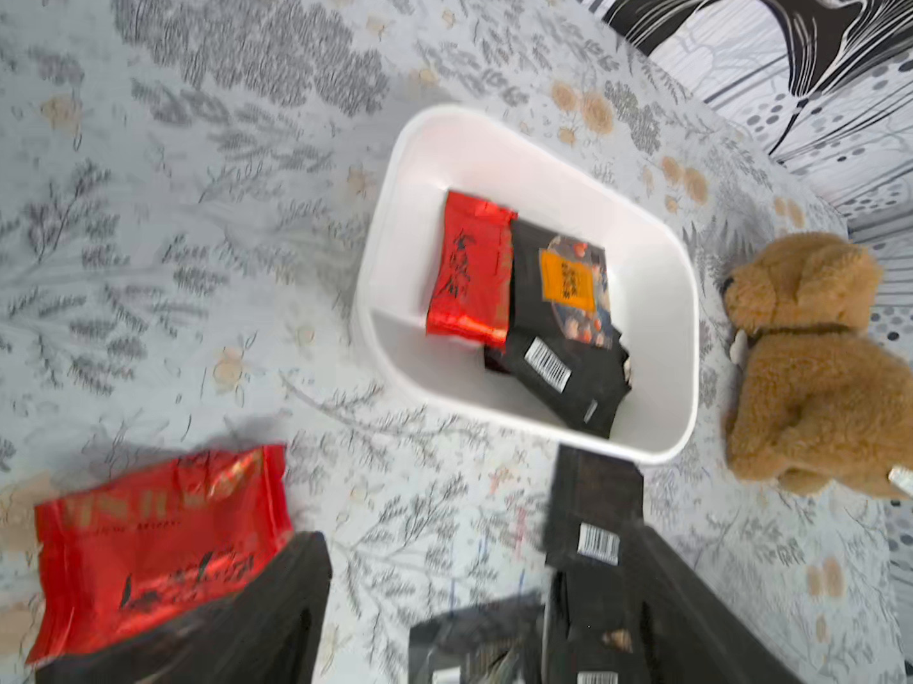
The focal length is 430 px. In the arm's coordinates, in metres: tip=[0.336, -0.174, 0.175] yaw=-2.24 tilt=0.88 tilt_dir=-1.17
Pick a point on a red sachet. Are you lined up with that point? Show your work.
Red sachet: pixel (153, 544)
Going straight down, the gripper lands at: (313, 479)
Gap right in the image ≈ -0.068 m
Gap up in the image ≈ -0.018 m
Image right, in the arm's axes = (cos(yaw), sin(yaw)) = (cos(-2.24), sin(-2.24)) = (-0.620, -0.784)
Image up, in the arm's axes = (-sin(yaw), cos(yaw)) = (0.784, -0.620)
Move = gap right · image right + gap up · image up = -0.068 · (-0.620, -0.784) + (-0.018) · (0.784, -0.620) = (0.028, 0.064) m
Goal = tip + move = (0.336, -0.174) + (0.028, 0.064) = (0.364, -0.110) m
Length of the move = √(0.028² + 0.064²) = 0.070 m
Lined up (within 0.02 m)? 0.070 ≥ 0.02, so no
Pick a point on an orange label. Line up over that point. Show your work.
Orange label: pixel (567, 277)
Going straight down, the gripper lands at: (313, 479)
Gap right in the image ≈ 0.161 m
Gap up in the image ≈ 0.124 m
Image right, in the arm's axes = (cos(yaw), sin(yaw)) = (cos(-2.24), sin(-2.24)) = (-0.620, -0.784)
Image up, in the arm's axes = (-sin(yaw), cos(yaw)) = (0.784, -0.620)
Move = gap right · image right + gap up · image up = 0.161 · (-0.620, -0.784) + 0.124 · (0.784, -0.620) = (-0.003, -0.203) m
Goal = tip + move = (0.336, -0.174) + (-0.003, -0.203) = (0.333, -0.377) m
Length of the move = √((-0.003)² + (-0.203)²) = 0.203 m
Lined up already (within 0.02 m)? 0.203 ≥ 0.02, so no
